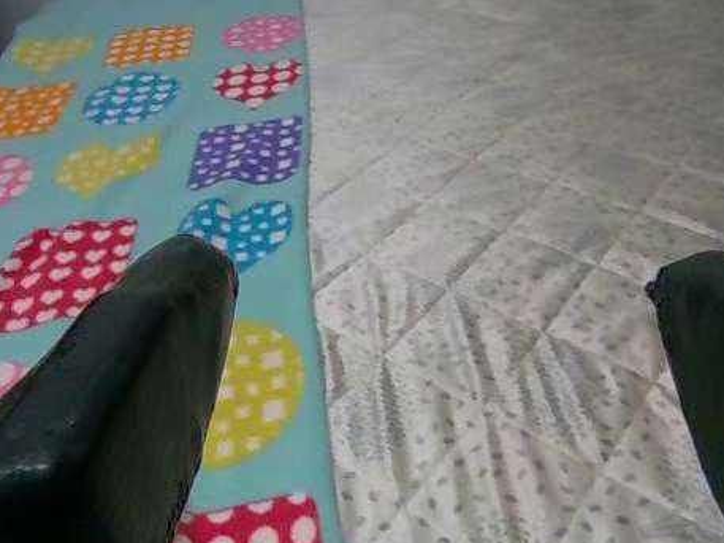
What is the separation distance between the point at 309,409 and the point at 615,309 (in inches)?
11.04

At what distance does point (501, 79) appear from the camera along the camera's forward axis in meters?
0.88

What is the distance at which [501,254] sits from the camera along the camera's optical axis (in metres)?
0.63

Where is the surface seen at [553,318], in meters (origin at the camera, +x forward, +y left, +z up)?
(0.561, -0.170, -0.042)

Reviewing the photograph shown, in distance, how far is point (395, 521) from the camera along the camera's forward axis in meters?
0.45

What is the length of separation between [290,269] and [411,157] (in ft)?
0.74

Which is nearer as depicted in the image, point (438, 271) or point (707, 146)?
point (438, 271)

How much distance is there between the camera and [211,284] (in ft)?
0.30

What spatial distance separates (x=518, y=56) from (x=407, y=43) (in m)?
0.17

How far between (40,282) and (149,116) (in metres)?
0.31

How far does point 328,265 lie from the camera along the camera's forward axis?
639mm

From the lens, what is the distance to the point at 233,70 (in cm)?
94.3

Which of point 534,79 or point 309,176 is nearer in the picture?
point 309,176

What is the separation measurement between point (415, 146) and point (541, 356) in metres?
0.34

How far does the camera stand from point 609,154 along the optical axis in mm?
727

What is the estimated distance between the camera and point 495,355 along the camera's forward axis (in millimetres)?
540

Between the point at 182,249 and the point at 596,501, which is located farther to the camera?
the point at 596,501

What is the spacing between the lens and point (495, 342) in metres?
0.55

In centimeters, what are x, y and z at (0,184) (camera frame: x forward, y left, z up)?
(77.7, 42.8, 10.4)

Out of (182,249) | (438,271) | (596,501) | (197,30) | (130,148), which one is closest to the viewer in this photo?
(182,249)

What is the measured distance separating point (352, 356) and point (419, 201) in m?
0.22

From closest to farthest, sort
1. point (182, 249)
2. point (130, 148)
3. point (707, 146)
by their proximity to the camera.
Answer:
1. point (182, 249)
2. point (707, 146)
3. point (130, 148)

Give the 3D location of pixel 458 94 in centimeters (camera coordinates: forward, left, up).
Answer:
(85.6, -13.2, 24.0)
